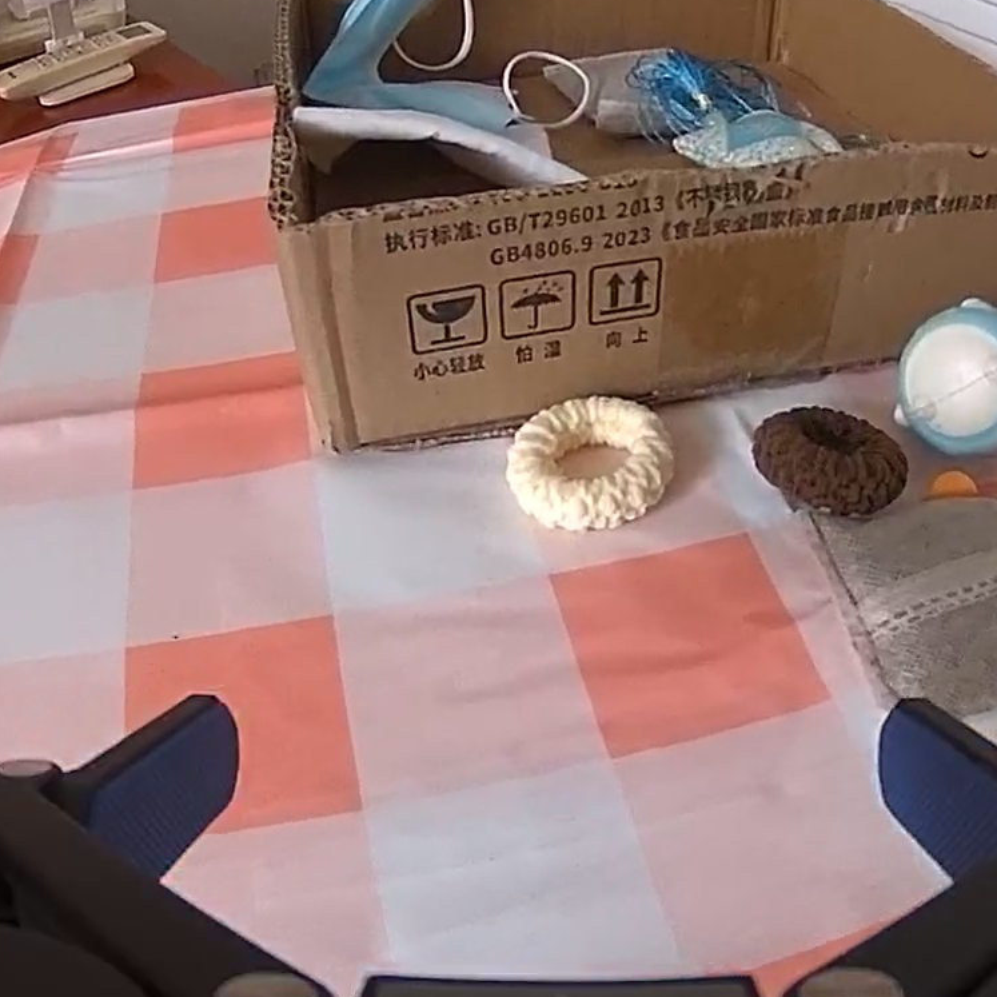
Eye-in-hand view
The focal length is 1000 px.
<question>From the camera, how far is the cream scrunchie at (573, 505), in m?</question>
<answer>0.254 meters</answer>
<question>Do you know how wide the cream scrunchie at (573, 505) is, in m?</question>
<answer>0.043 meters</answer>
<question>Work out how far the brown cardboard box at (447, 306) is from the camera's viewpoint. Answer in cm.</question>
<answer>24.8 centimeters</answer>
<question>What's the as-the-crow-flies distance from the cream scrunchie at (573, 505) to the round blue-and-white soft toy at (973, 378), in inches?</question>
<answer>4.5 inches</answer>
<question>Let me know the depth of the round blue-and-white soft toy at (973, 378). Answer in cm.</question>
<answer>25.4 centimeters</answer>
